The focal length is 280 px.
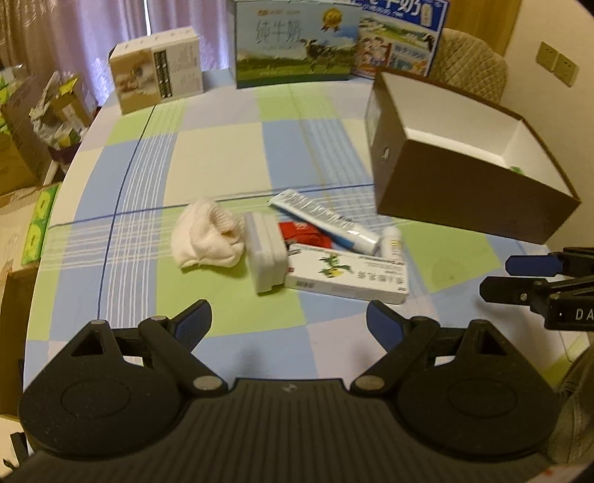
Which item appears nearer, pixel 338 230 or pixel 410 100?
pixel 338 230

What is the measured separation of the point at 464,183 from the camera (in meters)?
0.278

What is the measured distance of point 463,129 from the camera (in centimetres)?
45.2

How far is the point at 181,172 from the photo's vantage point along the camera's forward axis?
0.369 metres

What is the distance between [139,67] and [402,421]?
1.931ft

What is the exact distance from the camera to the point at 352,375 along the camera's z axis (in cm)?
23.1

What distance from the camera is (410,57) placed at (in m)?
0.524

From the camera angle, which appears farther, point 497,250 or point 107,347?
point 497,250

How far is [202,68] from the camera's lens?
4.109ft

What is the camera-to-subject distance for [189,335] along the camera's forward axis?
0.112 metres

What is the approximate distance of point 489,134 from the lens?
44.0cm

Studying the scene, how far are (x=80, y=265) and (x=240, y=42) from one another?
474mm

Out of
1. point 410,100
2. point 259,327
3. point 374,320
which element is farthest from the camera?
point 410,100

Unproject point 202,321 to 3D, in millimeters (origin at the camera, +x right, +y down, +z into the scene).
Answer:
(-43, 41, 128)

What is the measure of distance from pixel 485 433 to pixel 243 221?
1.021 ft

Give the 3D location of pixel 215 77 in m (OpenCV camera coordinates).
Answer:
(-0.175, -0.376, 0.556)

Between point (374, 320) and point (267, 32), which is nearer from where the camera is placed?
point (374, 320)

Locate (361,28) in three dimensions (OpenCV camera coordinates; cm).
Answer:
(16.9, -50.1, 50.7)

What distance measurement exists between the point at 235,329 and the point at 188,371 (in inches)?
7.70

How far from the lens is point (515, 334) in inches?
9.93

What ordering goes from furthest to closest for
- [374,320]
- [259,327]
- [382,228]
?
[382,228] > [259,327] > [374,320]

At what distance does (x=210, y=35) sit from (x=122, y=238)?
1346mm

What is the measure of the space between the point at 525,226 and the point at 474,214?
0.113m
